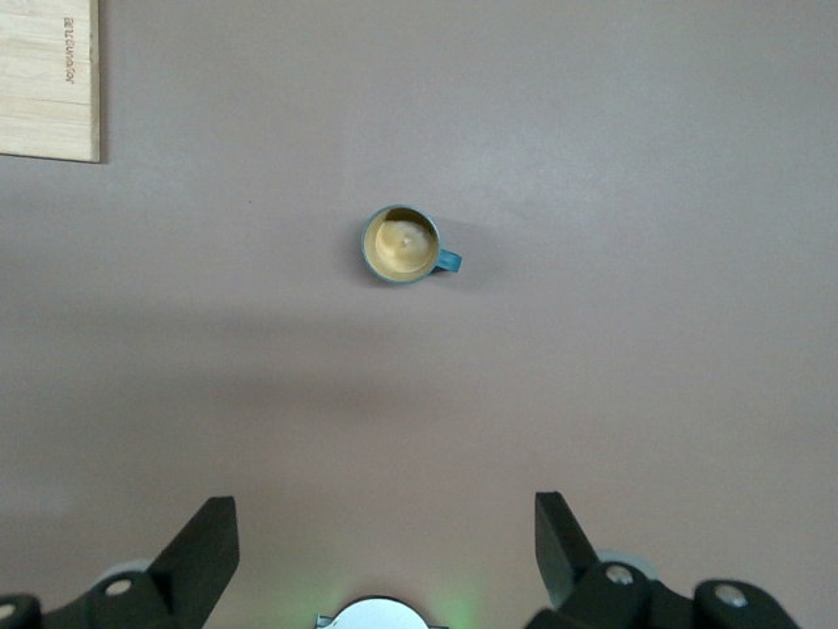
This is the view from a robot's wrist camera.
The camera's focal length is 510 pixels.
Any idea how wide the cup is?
91 mm or so.

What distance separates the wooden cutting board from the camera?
Looks like 574 mm.

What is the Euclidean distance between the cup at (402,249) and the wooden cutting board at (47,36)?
Just about 470 mm.

